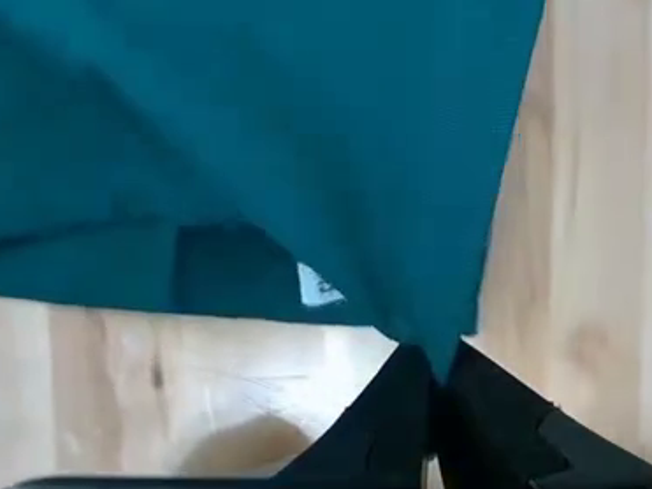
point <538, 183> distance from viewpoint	21.3 cm
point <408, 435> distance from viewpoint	6.4 cm
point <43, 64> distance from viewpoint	17.8 cm
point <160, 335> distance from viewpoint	19.1 cm
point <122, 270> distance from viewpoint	18.5 cm
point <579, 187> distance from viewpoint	21.6 cm
